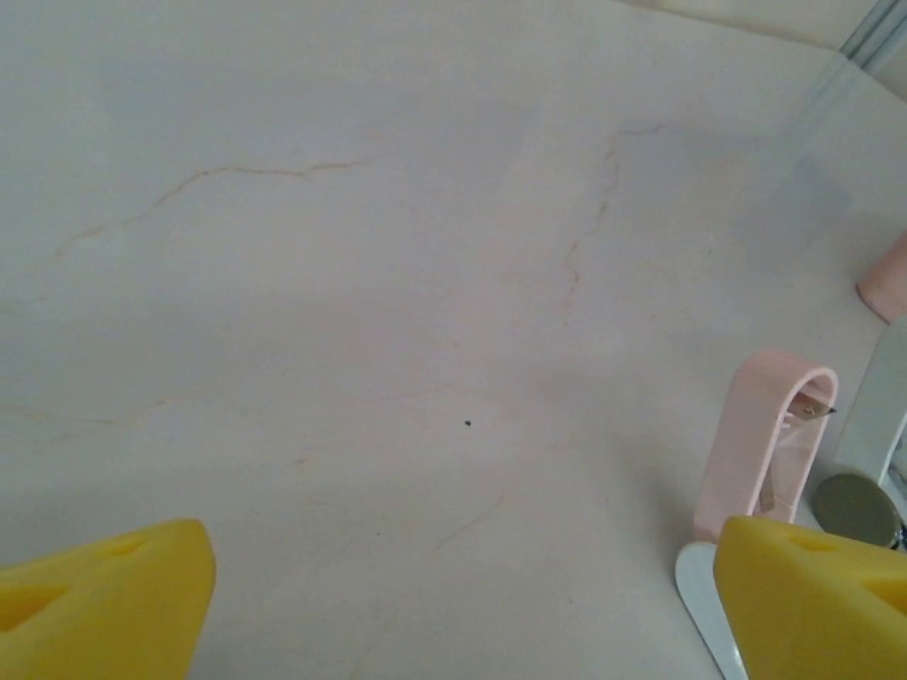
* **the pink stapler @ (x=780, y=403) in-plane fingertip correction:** right by 3.0 in, then up by 0.0 in
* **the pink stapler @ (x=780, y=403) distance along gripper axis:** 1.8 in
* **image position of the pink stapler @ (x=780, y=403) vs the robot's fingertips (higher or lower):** higher
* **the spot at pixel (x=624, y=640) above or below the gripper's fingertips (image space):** below
